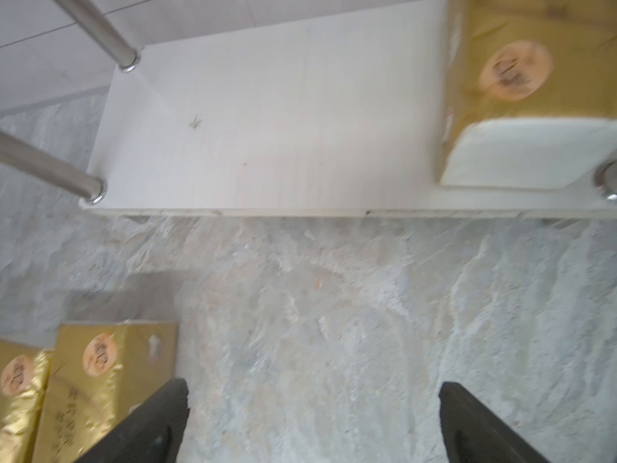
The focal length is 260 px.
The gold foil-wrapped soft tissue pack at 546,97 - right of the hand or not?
yep

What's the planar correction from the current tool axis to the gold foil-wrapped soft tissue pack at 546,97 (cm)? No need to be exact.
It's 12 centimetres right and 9 centimetres up in the gripper's frame.

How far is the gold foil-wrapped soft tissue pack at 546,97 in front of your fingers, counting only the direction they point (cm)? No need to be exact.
Looks like 9 centimetres.

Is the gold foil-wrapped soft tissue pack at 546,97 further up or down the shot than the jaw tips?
The gold foil-wrapped soft tissue pack at 546,97 is further up in the shot.

